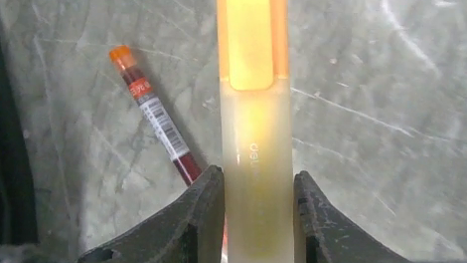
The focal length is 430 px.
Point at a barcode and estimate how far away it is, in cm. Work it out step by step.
Pixel: (167, 133)
Opposite edges: (148, 101), (180, 155)
Apparent span = sqrt((180 - 148)^2 + (155 - 101)^2) = 63 px
True span: about 3.0 cm
Depth = focal length * true span / apparent span = 430 * 3.0 / 63 = 20.5 cm
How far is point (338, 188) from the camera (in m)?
0.216
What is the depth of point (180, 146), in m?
0.202
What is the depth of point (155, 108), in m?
0.201
